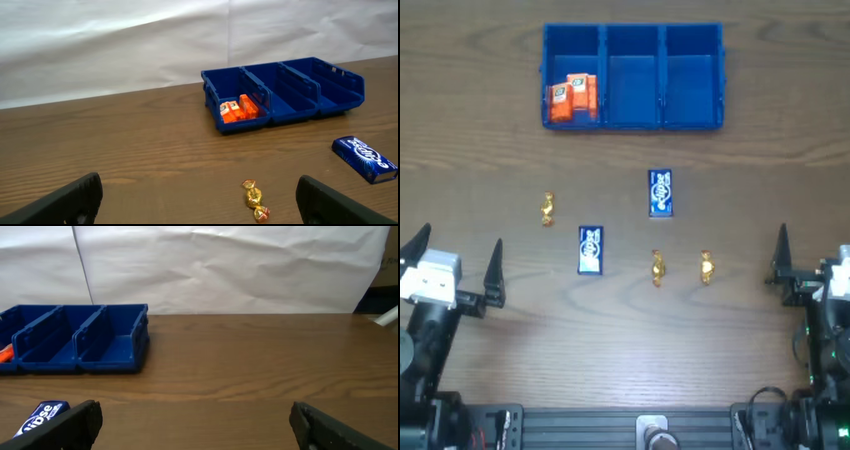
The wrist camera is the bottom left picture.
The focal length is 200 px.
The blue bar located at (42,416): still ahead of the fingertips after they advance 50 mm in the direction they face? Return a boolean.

true

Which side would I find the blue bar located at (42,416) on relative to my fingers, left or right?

left

